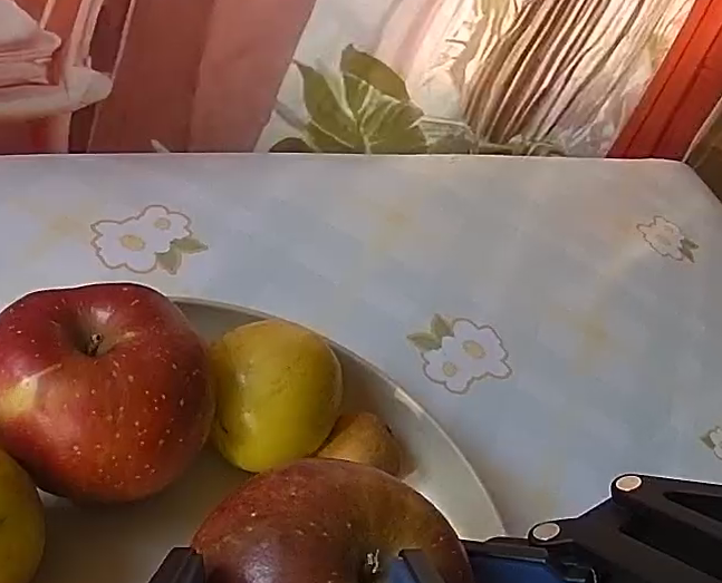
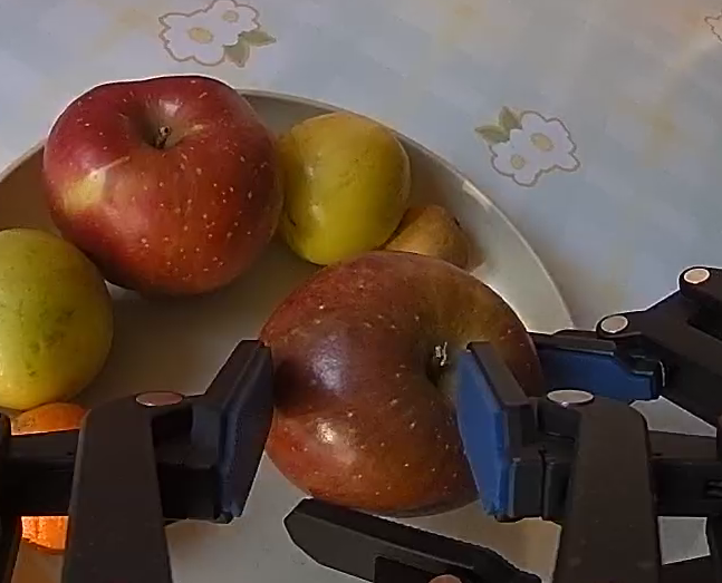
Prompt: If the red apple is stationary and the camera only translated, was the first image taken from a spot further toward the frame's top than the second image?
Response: yes

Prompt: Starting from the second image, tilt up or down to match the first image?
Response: up

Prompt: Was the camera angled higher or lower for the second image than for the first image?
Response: lower

